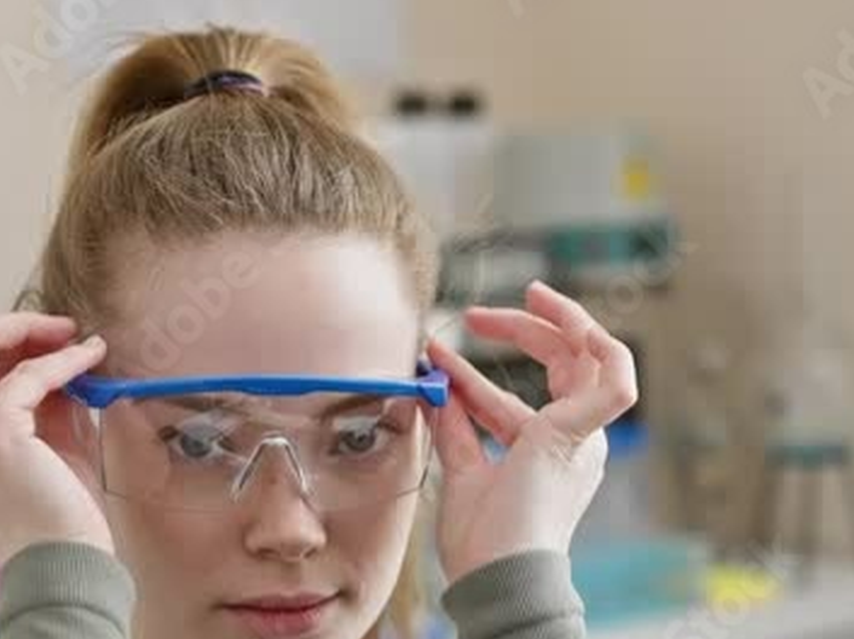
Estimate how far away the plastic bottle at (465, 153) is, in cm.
273.0
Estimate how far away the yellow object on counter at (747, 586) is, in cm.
263.3
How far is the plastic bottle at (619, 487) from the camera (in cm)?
278.5
